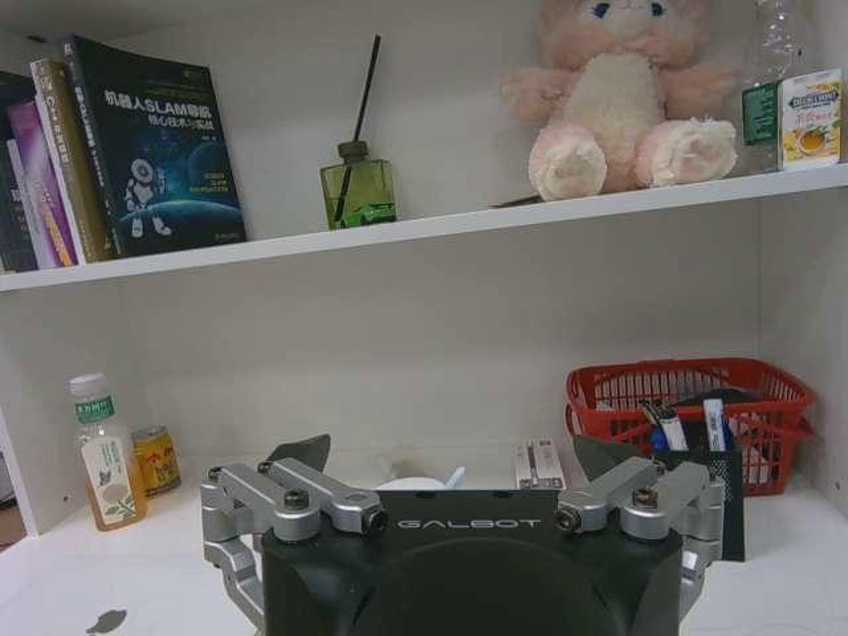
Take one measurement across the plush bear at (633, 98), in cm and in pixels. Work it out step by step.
Actual size ~ 23.0 cm
Opposite edges: (507, 101), (726, 96)
Size in the image = sqrt((726 - 507)**2 + (101 - 96)**2) = 219 px
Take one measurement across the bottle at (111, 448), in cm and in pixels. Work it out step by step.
Actual size ~ 6.6 cm
Opposite edges: (81, 456), (131, 444)
Size in the image = sqrt((131 - 81)**2 + (456 - 444)**2) = 51 px
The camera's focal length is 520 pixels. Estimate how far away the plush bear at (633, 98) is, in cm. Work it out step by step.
Depth = focal length * actual size / size in the image = 520 * 23.0 / 219 = 54.6 cm
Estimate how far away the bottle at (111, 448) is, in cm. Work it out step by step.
Depth = focal length * actual size / size in the image = 520 * 6.6 / 51 = 67.3 cm
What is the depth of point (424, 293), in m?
0.762
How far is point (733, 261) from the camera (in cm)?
67.5
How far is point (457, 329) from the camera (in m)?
0.764
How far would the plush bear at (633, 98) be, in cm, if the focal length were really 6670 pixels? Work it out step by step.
Depth = focal length * actual size / size in the image = 6670 * 23.0 / 219 = 700.5 cm
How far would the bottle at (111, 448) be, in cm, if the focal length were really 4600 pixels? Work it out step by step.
Depth = focal length * actual size / size in the image = 4600 * 6.6 / 51 = 595.3 cm
